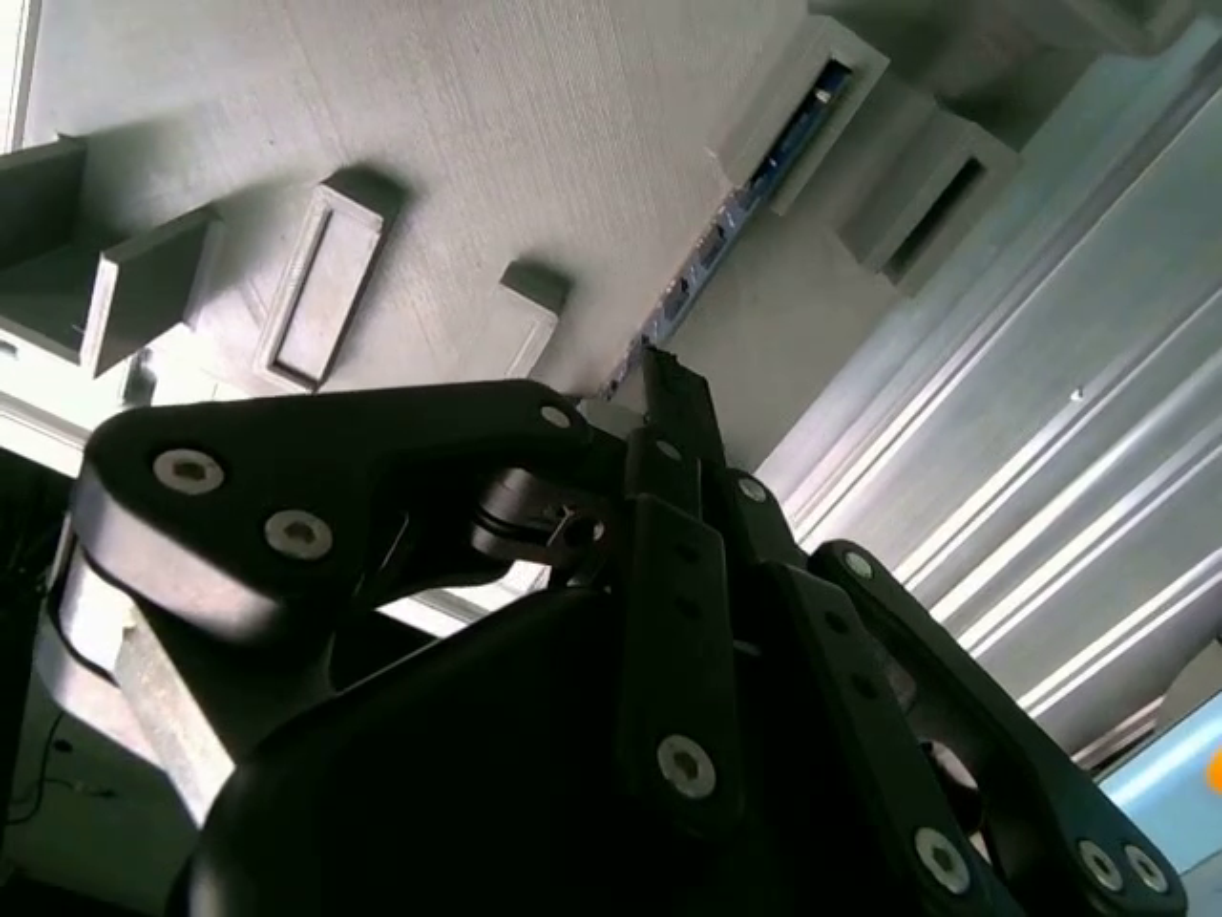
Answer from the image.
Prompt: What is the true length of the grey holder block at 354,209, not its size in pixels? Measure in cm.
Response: 5.9 cm

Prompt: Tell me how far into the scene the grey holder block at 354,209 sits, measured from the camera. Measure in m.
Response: 0.176 m

